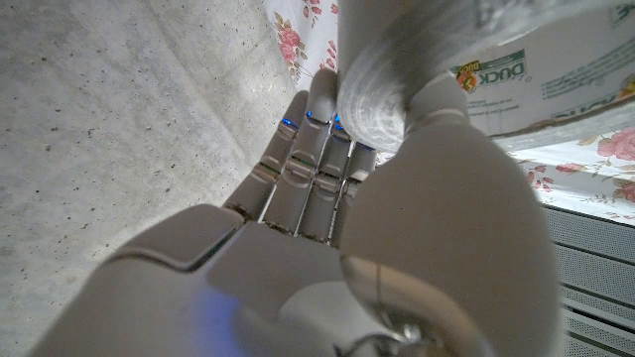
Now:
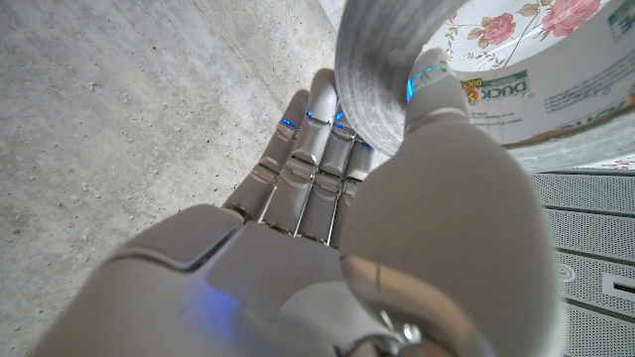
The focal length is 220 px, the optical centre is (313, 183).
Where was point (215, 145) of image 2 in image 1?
[59, 67]
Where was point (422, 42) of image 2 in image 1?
moved
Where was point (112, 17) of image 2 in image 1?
out of view
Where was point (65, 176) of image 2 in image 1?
out of view
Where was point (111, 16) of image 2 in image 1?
out of view
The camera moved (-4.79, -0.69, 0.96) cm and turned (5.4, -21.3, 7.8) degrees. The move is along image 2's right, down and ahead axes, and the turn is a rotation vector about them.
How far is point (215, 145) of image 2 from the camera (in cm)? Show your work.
In image 1: (59, 67)
Lens distortion: small, but non-square pixels can throw off triangulation
Estimated depth ≈ 44.9 cm
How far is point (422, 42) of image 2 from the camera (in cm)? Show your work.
In image 1: it moved, so can't triangulate
Estimated depth ≈ 7.4 cm
